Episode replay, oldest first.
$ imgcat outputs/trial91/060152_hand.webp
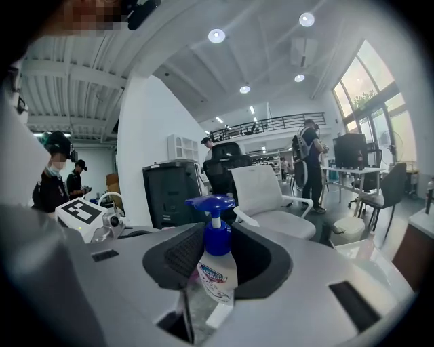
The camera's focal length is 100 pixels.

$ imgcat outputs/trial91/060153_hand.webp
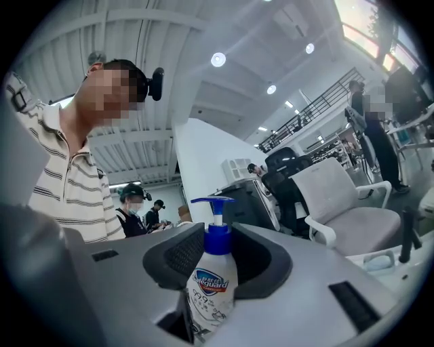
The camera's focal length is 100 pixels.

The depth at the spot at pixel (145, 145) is 2.058 meters.
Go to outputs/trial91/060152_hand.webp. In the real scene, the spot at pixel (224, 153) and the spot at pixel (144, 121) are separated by 1.994 meters, point to point.
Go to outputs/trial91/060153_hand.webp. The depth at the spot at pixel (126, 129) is 1.462 meters.
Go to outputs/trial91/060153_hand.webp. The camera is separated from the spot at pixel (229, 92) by 4.374 meters.
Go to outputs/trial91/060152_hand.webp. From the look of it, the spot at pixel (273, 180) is 0.894 meters from the camera.
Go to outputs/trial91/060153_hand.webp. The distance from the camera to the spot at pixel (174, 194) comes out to 3.881 meters.
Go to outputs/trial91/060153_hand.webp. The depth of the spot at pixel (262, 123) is 5.305 meters.
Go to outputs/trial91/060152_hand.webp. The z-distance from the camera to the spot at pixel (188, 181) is 1.084 meters.
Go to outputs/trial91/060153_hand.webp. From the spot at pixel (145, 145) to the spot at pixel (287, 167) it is 2.696 meters.
